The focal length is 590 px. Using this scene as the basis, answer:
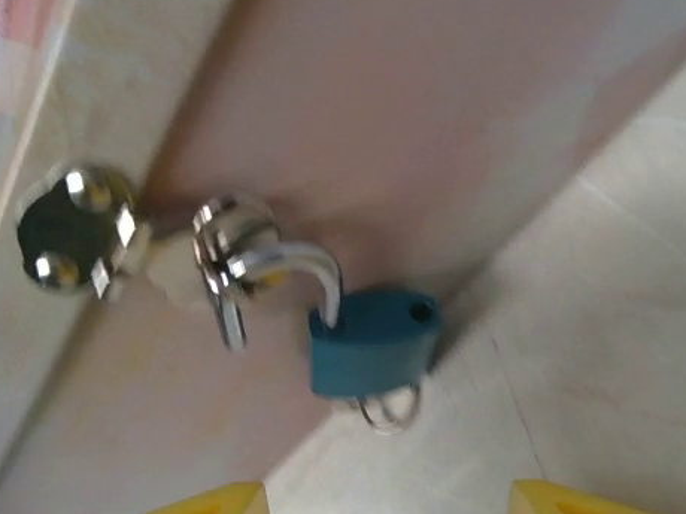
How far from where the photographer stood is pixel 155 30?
0.065 metres

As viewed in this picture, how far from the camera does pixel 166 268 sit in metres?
0.087

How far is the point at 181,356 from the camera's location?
4.37 inches

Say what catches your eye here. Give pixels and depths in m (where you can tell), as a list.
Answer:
- thin wire ring (388, 410)
- latch (228, 236): 0.084 m
- small blue-teal padlock (372, 346): 0.110 m
- round silvery knob (76, 225): 0.077 m

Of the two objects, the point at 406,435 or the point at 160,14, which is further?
the point at 406,435

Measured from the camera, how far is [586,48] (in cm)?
8.6

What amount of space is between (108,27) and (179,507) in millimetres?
61

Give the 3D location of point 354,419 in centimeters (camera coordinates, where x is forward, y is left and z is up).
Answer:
(14.5, -0.3, -4.1)

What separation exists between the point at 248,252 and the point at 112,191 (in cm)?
2.0

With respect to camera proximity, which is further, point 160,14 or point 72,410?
point 72,410

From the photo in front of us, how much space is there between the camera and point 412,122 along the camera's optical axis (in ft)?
0.284

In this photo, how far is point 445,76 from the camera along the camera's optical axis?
0.082 meters

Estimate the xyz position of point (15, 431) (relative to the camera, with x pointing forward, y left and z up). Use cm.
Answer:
(10.6, 5.8, -3.1)

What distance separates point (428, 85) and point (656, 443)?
0.210ft

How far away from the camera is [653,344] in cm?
8.9

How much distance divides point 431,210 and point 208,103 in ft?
0.146

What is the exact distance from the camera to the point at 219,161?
0.264 ft

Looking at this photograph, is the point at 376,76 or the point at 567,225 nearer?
the point at 376,76
